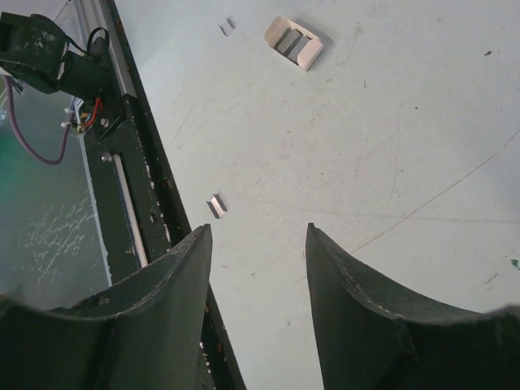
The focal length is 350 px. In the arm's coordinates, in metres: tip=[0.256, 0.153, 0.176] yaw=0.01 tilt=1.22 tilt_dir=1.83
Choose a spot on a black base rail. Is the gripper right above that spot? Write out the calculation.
Black base rail: at (150, 204)
Spot straight below the gripper: (373, 258)
Gap right in the picture: about -0.283 m
Gap up in the picture: about 0.081 m
Picture right, in the arm's axes = (cos(yaw), sin(yaw)) = (cos(0.01), sin(0.01)) = (1.000, 0.010)
Picture up, in the arm's axes = (-sin(yaw), cos(yaw)) = (-0.010, 1.000)
Move = gap right * picture right + gap up * picture up = -0.283 * (1.000, 0.010) + 0.081 * (-0.010, 1.000) = (-0.284, 0.078) m
Goal = tip + move = (0.256, 0.153) + (-0.284, 0.078) = (-0.028, 0.231) m
Length of the move = sqrt((-0.284)^2 + 0.078^2) = 0.295 m
Lined up (within 0.02 m)? 0.295 >= 0.02, so no
